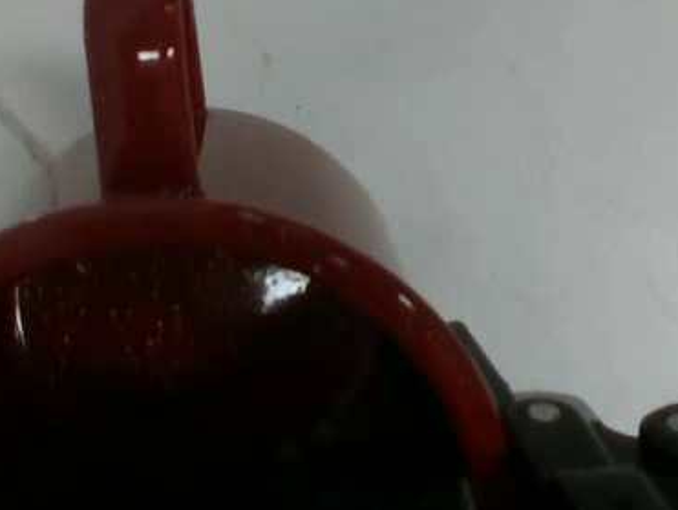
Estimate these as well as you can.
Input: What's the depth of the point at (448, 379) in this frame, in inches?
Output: Close to 5.6 inches.
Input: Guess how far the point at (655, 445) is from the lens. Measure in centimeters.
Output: Roughly 14.8 centimeters.
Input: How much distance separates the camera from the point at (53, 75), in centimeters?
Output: About 27.1 centimeters from the camera.
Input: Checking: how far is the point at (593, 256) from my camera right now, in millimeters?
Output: I'd say 266 millimeters.
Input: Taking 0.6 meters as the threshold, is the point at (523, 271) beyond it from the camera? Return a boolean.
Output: False
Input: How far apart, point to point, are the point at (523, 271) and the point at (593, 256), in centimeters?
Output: I'd say 1.6 centimeters.
